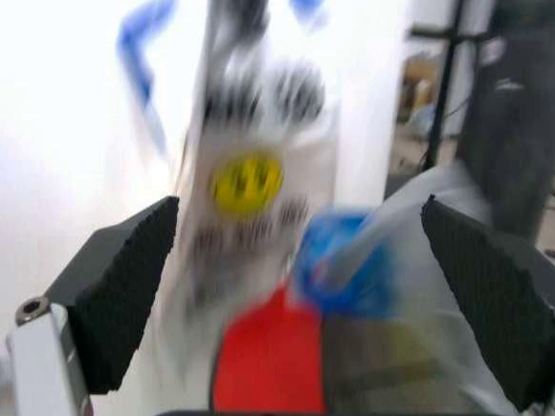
For the spot at pixel x=15, y=17 and the spot at pixel x=171, y=288, whose distance to the camera is larger? Return JSON.
Answer:
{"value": "spot at pixel x=171, y=288"}
Could you estimate how far the spot at pixel x=139, y=6 is from the camera? Report lengths in millimeters. Roughly is fine. Return JSON.
Answer:
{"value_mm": 348}
the camera and the spot at pixel x=102, y=133 less than 800 millimeters apart? Return JSON.
Answer:
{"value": true}
What's the distance to the spot at pixel x=172, y=32 from the camera position? Report lengths in millimeters. Roughly is fine. Return JSON.
Answer:
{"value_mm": 339}
How far does the spot at pixel x=102, y=133 sit from the spot at pixel x=435, y=234? Report lengths in millimeters. Roughly is fine. Return JSON.
Answer:
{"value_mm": 342}
What's the camera's distance to the spot at pixel x=113, y=197? Report lengths in millimeters. Roughly is fine. Return JSON.
Answer:
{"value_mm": 357}
